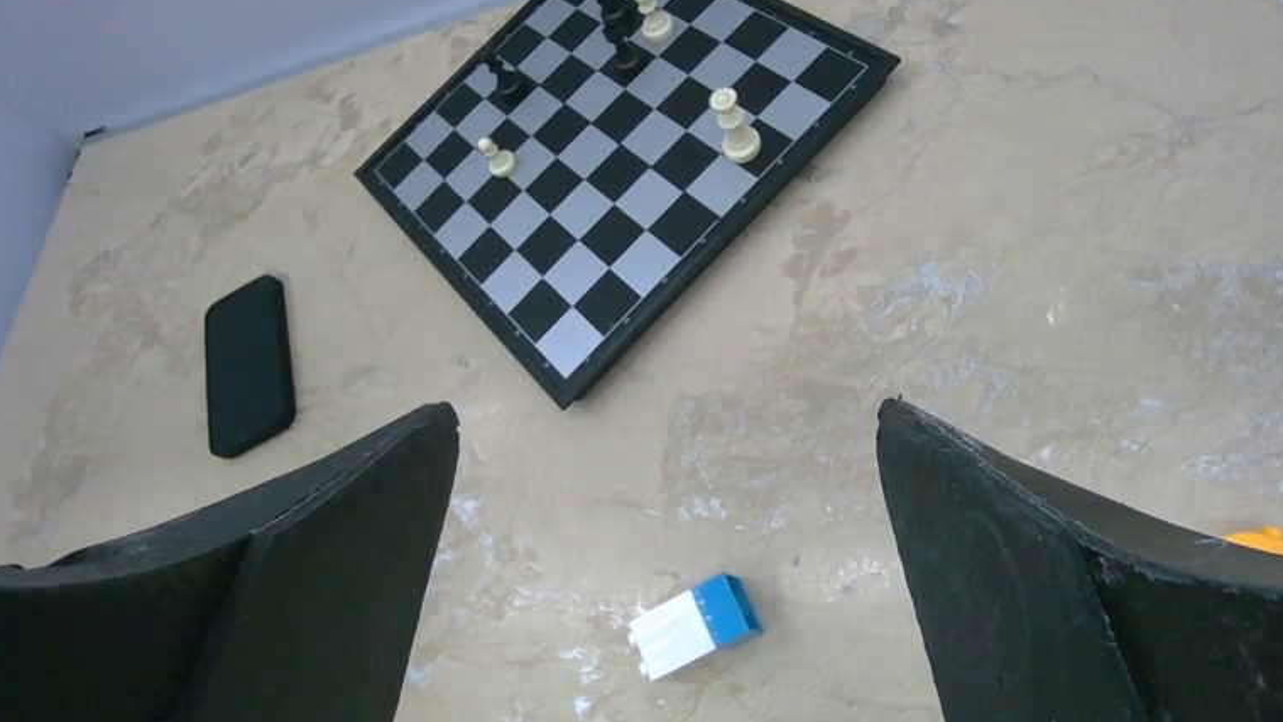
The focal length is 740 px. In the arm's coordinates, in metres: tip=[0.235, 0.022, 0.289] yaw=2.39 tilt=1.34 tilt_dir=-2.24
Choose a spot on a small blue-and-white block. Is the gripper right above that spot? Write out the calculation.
Small blue-and-white block: pixel (705, 621)
Spot straight below the gripper: (854, 627)
Error right in the picture ~ -0.069 m
Error up in the picture ~ 0.002 m
Picture right, in the arm's axes = (cos(yaw), sin(yaw)) = (cos(2.39), sin(2.39)) = (-0.731, 0.683)
Picture up, in the arm's axes = (-sin(yaw), cos(yaw)) = (-0.683, -0.731)
Move = error right * picture right + error up * picture up = -0.069 * (-0.731, 0.683) + 0.002 * (-0.683, -0.731) = (0.049, -0.049) m
Target = tip + move = (0.235, 0.022) + (0.049, -0.049) = (0.284, -0.027) m
Distance to move = sqrt(0.049**2 + (-0.049)**2) = 0.069 m
Lined up (within 0.02 m)? 0.069 >= 0.02, so no
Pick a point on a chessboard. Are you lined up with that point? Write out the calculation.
Chessboard: pixel (572, 242)
Spot straight below the gripper: (854, 627)
Error right in the picture ~ -0.155 m
Error up in the picture ~ 0.251 m
Picture right, in the arm's axes = (cos(yaw), sin(yaw)) = (cos(2.39), sin(2.39)) = (-0.731, 0.683)
Picture up, in the arm's axes = (-sin(yaw), cos(yaw)) = (-0.683, -0.731)
Move = error right * picture right + error up * picture up = -0.155 * (-0.731, 0.683) + 0.251 * (-0.683, -0.731) = (-0.058, -0.289) m
Target = tip + move = (0.235, 0.022) + (-0.058, -0.289) = (0.177, -0.267) m
Distance to move = sqrt((-0.058)**2 + (-0.289)**2) = 0.295 m
Lined up (within 0.02 m)? 0.295 >= 0.02, so no
